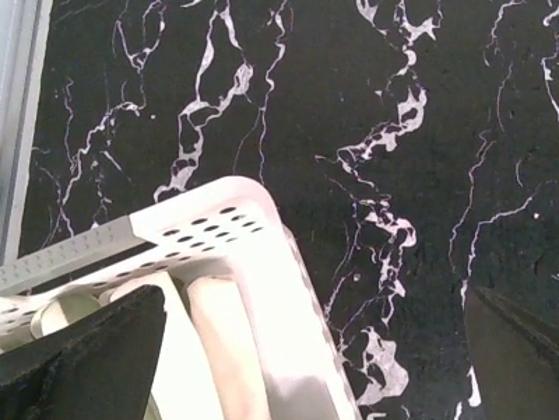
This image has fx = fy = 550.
how far away is the surface at x=241, y=91 from the storage basket at x=229, y=206
4.7 inches

Distance of the storage basket at x=229, y=206 from the lens?
10.0 inches

What is the distance between the camera and the surface at x=331, y=133?
12.9 inches

How far is the surface at x=310, y=170 from where the picture was taken?
12.9 inches

Report the depth value at the surface at x=366, y=101.
12.9 inches

I need the actual distance from the surface at x=519, y=73 to the surface at x=331, y=133, not the on-screen one.
4.5 inches

From the camera, how far is the surface at x=241, y=91?
13.7 inches

